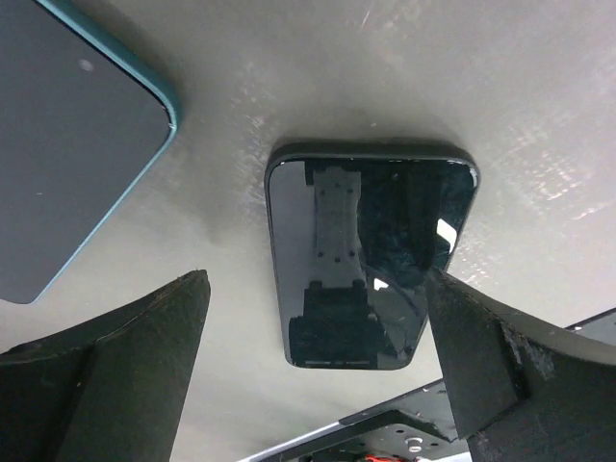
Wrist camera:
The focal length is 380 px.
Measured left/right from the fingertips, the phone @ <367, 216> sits 2 cm right.
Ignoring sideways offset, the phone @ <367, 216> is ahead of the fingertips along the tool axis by 1 cm.
